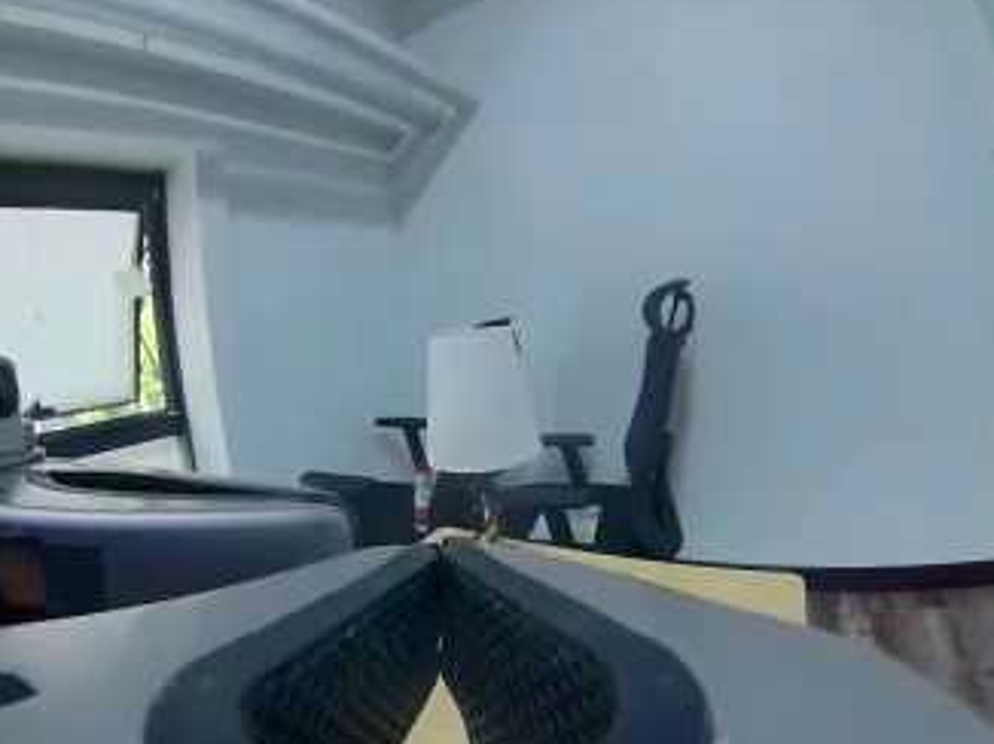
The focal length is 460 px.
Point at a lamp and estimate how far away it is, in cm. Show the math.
Position in the image: (480, 397)
Opposite edges: (427, 444), (534, 422)
Span in the image = sqrt((534 - 427)^2 + (444 - 422)^2) = 109 px
Physical span ≈ 14.1 cm
Distance from the camera = focal length * physical span / span in the image = 460 * 14.1 / 109 = 59.5 cm
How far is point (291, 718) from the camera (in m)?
0.064
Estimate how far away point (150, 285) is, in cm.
149.5
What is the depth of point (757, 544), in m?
1.299
